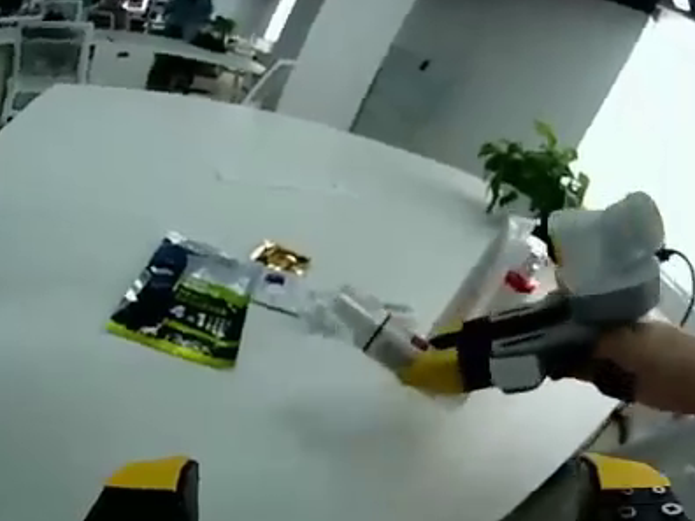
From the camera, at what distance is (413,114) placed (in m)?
3.351

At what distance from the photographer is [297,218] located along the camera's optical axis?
0.556 metres

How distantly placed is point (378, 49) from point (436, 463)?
3.177 metres

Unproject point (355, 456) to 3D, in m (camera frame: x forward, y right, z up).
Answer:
(0.256, 0.003, -0.150)

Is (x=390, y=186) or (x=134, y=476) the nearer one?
(x=134, y=476)

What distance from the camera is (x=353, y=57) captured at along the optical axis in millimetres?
2732

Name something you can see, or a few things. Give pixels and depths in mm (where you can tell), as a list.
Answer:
- white bottle [344, 309]: 268 mm
- tall white tube [487, 269]: 310 mm
- small white tube [383, 335]: 256 mm
- potted plant [530, 176]: 960 mm
- clear packet [278, 290]
- big white table [28, 399]

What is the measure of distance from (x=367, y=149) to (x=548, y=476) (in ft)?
3.488

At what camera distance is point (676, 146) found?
5.245 feet

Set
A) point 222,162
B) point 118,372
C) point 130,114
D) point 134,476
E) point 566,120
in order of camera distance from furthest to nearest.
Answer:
point 566,120
point 130,114
point 222,162
point 118,372
point 134,476

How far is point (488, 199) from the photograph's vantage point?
136.4 centimetres

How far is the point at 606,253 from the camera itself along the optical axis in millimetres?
173

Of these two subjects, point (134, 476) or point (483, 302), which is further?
point (483, 302)

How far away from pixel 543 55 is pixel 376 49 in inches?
53.53

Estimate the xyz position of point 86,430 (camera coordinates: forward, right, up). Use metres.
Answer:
(0.185, -0.180, -0.107)

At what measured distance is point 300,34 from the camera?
252.2 cm

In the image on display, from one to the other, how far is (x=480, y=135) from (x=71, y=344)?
3.091 m

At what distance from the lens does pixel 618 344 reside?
0.178 metres
